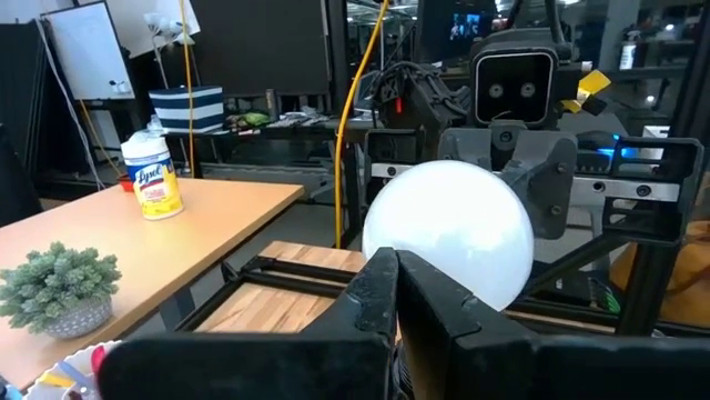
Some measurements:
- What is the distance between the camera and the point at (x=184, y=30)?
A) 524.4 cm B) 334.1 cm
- B) 334.1 cm
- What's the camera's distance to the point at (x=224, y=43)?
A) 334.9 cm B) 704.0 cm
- A) 334.9 cm
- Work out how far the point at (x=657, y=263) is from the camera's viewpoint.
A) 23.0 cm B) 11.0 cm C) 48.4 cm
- C) 48.4 cm
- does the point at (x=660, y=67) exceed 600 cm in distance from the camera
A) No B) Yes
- A) No
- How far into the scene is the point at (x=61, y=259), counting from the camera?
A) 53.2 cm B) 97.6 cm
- A) 53.2 cm
